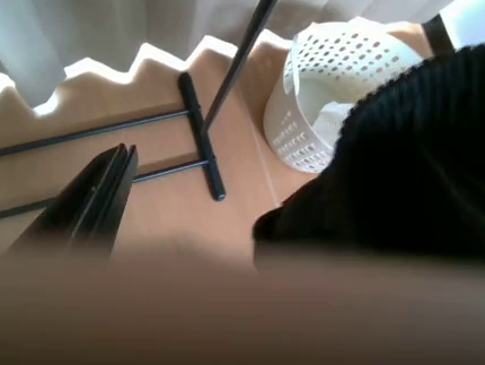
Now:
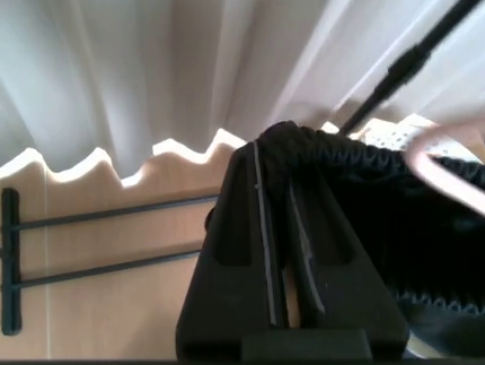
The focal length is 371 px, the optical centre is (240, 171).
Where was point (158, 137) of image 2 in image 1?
[68, 59]
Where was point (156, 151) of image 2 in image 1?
[70, 74]
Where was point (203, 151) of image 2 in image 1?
[126, 70]
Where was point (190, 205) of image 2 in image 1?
[118, 130]
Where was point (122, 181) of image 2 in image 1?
[34, 109]
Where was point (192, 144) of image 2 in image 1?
[112, 63]
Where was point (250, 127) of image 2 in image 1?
[175, 37]
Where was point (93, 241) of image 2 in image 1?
[7, 179]
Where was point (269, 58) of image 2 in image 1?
out of view
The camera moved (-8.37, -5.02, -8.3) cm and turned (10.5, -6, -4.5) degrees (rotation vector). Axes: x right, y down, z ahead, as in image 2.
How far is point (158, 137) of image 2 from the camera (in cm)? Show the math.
In image 1: (68, 59)
Lens distortion: small
Without the rotation = (68, 59) rotated by (-10.5, 6, 4.5) degrees = (125, 122)
Disparity in x = 125 - 158 = -33 px
Pixels from centre = 125 - 240 = -115 px
Depth = (focal length · move right - pixels from centre · move ahead) / disparity = (371 · (-8.37) - (-115) · (-8.3)) / (-33) = (-3105.27 - 954.5) / (-33) = -4059.77 / (-33) = 123.0 cm
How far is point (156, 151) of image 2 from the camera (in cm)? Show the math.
In image 1: (70, 74)
Lens distortion: small
Without the rotation = (70, 74) rotated by (-10.5, 6, 4.5) degrees = (124, 136)
Disparity in x = 124 - 156 = -32 px
Pixels from centre = 124 - 240 = -116 px
Depth = (focal length · move right - pixels from centre · move ahead) / disparity = (371 · (-8.37) - (-116) · (-8.3)) / (-32) = (-3105.27 - 962.8) / (-32) = -4068.07 / (-32) = 127.1 cm
